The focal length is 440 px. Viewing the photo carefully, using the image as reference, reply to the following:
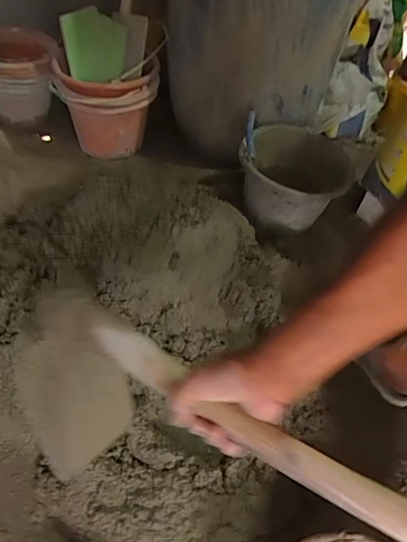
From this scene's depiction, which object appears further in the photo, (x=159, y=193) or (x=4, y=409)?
(x=159, y=193)

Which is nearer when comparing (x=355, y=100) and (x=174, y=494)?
(x=174, y=494)

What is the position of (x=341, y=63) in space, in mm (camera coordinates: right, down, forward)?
(420, -634, 1379)

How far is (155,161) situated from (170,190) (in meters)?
0.242

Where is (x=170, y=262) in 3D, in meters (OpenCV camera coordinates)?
(-0.070, -0.019, 0.944)

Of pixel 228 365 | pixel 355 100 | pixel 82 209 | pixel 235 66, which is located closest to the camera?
pixel 228 365

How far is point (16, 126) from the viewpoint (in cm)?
130.0

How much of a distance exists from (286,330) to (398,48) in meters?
1.577

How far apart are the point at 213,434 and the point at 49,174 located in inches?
39.08

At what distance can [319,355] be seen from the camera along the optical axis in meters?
0.385

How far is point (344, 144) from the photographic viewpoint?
1.519 m

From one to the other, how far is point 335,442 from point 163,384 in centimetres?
68.4

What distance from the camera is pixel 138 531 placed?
670 millimetres

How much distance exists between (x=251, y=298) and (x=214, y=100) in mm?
691

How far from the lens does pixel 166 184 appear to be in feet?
3.788

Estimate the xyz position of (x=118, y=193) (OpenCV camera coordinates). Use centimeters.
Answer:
(-19.9, -18.0, 102.6)

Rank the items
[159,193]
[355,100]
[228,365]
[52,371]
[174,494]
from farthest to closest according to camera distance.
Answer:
[355,100], [159,193], [174,494], [52,371], [228,365]

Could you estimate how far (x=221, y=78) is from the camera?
4.246 ft

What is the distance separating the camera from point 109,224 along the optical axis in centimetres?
93.3

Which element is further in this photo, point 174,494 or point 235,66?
point 235,66

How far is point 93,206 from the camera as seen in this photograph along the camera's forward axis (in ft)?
3.231

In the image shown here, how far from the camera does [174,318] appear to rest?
0.904m

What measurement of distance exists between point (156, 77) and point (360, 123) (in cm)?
71.4
